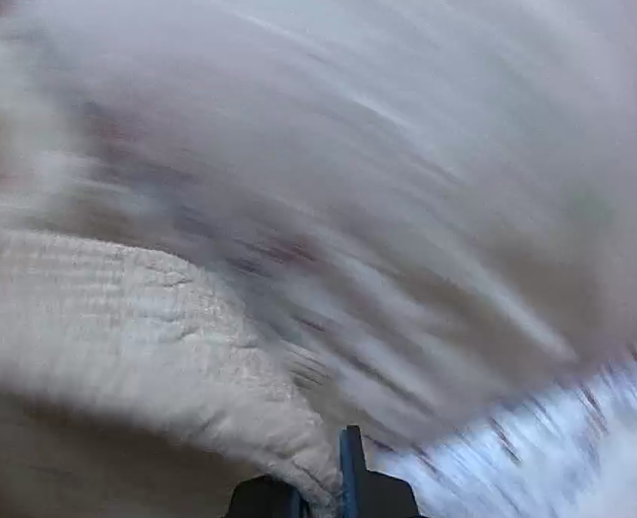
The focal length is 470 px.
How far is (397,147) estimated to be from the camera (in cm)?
16.3

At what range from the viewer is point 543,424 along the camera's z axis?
34.1cm

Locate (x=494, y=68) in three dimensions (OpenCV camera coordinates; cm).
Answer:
(6.2, -7.0, 14.9)

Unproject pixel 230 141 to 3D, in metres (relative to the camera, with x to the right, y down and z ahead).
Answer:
(-0.032, -0.044, 0.166)

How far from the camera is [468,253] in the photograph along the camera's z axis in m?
0.190

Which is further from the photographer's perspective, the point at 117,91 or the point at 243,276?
the point at 243,276

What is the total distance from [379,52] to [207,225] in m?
0.097

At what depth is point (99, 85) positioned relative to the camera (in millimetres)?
158

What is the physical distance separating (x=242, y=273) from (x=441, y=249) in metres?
0.087

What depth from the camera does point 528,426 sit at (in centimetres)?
34.0

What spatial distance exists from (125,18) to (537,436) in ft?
1.295

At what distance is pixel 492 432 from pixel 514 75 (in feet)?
0.883

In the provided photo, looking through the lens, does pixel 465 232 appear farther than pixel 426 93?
Yes

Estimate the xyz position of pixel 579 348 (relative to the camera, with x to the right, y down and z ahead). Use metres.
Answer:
(0.168, 0.053, 0.262)

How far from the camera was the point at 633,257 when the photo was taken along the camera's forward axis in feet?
0.701

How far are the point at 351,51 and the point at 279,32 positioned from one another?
0.96 inches

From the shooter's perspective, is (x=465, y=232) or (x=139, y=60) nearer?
(x=139, y=60)

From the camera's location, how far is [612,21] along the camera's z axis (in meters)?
0.142

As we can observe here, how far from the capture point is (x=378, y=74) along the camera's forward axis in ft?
0.488

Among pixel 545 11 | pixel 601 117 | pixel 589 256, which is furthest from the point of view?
pixel 589 256

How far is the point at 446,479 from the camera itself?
1.094 ft

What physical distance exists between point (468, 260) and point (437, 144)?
2.21 inches

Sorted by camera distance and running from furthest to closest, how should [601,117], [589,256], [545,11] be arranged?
[589,256] → [601,117] → [545,11]
